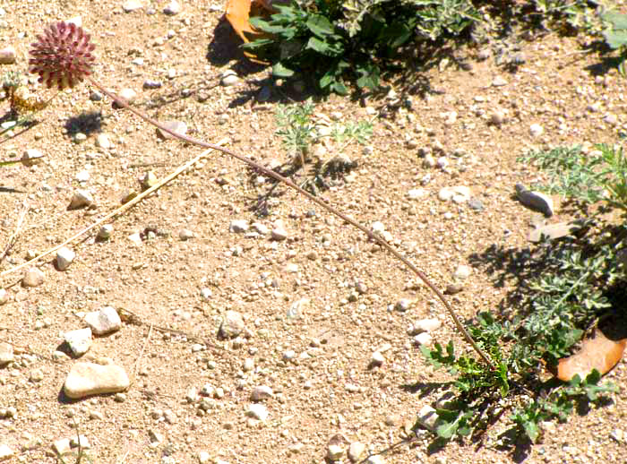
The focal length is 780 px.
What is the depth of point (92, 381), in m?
2.877
